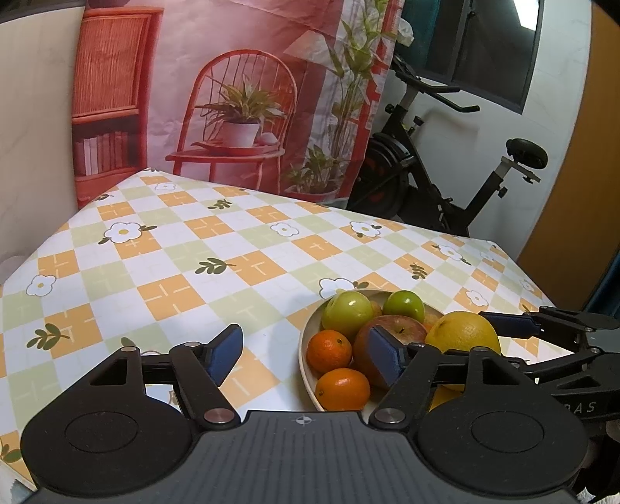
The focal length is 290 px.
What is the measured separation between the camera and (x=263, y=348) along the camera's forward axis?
10.03 inches

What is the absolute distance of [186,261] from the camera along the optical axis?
1.079 ft

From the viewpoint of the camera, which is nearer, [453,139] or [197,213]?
[197,213]

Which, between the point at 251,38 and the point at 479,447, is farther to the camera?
the point at 251,38

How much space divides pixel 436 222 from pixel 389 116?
0.619 m

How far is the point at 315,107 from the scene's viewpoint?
101.9cm

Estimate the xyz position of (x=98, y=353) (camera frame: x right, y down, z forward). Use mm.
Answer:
(-178, 79, 195)

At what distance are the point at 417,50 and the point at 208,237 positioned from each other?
191.5cm

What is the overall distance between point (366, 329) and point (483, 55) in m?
1.836

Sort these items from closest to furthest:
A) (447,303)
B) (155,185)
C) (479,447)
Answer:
(479,447) → (447,303) → (155,185)

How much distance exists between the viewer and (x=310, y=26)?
2.508 feet

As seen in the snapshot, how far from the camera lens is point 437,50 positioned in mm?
1347

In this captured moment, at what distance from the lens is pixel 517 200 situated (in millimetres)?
1172

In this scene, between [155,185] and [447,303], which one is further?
[155,185]

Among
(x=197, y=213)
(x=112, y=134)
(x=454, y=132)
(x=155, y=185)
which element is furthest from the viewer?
(x=454, y=132)

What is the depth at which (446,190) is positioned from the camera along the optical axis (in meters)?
1.444

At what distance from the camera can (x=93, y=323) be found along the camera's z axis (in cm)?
21.7

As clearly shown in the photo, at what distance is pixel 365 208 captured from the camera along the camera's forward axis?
154.3 cm

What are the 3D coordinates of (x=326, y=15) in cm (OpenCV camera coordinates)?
(7.9, -89.4, 76.5)

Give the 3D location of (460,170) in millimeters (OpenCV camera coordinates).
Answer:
(848, -502, 1357)

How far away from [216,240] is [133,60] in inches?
23.00

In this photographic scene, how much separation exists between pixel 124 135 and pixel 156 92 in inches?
5.70

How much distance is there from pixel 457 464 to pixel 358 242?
1.441 feet
